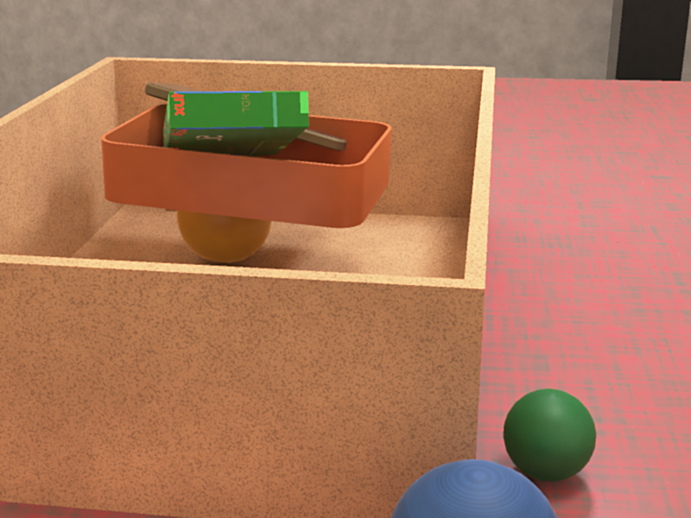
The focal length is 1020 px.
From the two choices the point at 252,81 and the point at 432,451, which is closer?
the point at 432,451

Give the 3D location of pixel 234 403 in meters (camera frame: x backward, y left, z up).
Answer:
(-0.431, 0.047, -0.061)

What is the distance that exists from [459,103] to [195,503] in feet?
1.354

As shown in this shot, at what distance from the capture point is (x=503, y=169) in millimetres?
922

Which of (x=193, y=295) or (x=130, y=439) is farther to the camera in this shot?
(x=130, y=439)

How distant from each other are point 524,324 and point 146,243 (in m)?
0.288

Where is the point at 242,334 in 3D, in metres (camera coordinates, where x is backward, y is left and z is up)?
(-0.418, 0.042, -0.031)

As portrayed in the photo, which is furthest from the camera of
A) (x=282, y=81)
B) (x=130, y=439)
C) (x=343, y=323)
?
(x=282, y=81)

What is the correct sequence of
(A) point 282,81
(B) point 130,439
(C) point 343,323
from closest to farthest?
(C) point 343,323 < (B) point 130,439 < (A) point 282,81

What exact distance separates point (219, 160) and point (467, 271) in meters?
0.226

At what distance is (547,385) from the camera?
565mm

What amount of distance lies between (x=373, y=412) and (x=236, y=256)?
0.970 feet

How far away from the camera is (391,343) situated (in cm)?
40.9

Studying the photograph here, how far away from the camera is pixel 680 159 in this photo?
94.8 centimetres

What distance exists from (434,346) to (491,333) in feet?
0.731

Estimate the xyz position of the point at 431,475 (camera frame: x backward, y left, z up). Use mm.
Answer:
(-382, -32, -81)

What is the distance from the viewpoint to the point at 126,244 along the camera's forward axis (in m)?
0.751

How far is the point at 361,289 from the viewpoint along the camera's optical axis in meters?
0.402

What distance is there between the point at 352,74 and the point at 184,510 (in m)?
0.408

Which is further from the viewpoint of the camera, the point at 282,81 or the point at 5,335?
the point at 282,81

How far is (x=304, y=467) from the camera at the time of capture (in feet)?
1.438

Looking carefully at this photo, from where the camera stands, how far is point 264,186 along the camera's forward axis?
0.590 meters

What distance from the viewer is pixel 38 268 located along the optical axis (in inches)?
16.52
